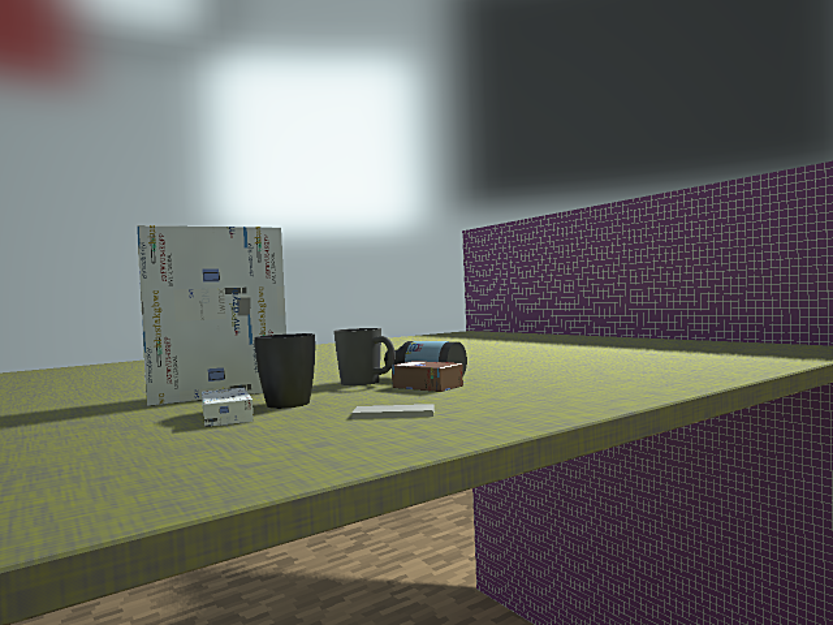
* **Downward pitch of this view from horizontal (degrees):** 2
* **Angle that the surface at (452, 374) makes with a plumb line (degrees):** 1
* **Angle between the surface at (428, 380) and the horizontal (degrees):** 90
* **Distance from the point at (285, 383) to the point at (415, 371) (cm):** 18
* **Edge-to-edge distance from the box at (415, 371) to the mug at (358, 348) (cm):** 1
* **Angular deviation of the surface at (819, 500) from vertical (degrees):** 0
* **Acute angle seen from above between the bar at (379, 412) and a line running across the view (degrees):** 3
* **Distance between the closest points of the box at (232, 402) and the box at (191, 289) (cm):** 9
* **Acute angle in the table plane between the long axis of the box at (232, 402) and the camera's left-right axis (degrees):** 68
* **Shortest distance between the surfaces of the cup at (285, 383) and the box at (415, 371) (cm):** 12
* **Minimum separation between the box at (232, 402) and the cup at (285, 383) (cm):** 2
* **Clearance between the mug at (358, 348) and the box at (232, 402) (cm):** 18
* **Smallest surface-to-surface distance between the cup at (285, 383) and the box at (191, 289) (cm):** 7
